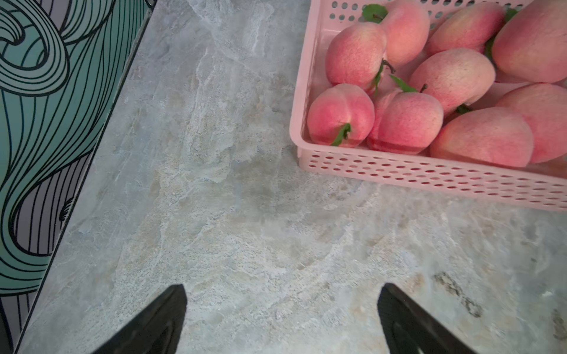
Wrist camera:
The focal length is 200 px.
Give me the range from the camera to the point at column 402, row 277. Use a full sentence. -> The point at column 402, row 277 appears at a camera distance of 22.8cm.
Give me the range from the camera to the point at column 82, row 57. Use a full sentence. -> The point at column 82, row 57 appears at a camera distance of 29.5cm.
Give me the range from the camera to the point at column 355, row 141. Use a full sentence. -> The point at column 355, row 141 appears at a camera distance of 22.5cm.
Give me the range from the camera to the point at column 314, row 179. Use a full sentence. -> The point at column 314, row 179 appears at a camera distance of 26.4cm.
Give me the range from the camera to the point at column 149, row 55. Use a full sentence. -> The point at column 149, row 55 appears at a camera distance of 34.2cm.
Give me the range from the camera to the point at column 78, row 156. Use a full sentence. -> The point at column 78, row 156 appears at a camera distance of 29.4cm.
